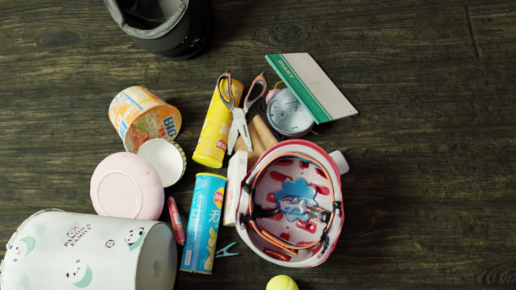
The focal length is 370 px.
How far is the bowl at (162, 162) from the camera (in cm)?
87.1
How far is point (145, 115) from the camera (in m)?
0.835
